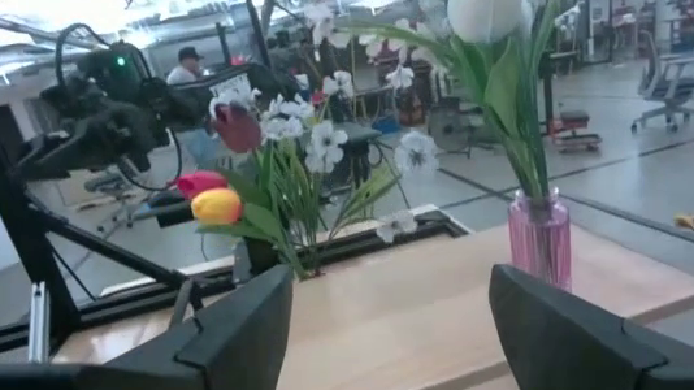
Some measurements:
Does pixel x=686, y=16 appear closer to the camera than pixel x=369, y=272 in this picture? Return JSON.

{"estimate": false}

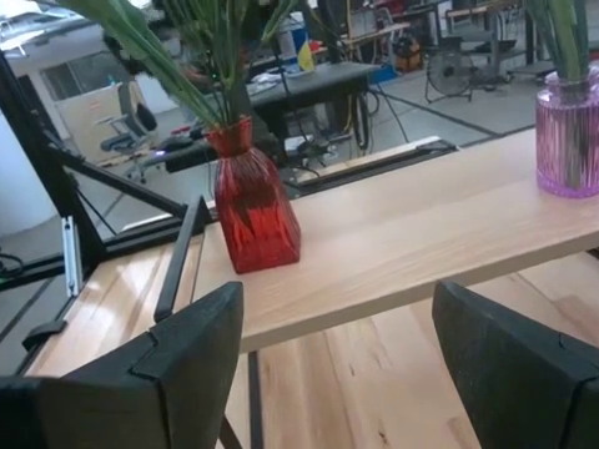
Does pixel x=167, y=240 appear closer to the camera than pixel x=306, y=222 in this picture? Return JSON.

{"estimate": false}

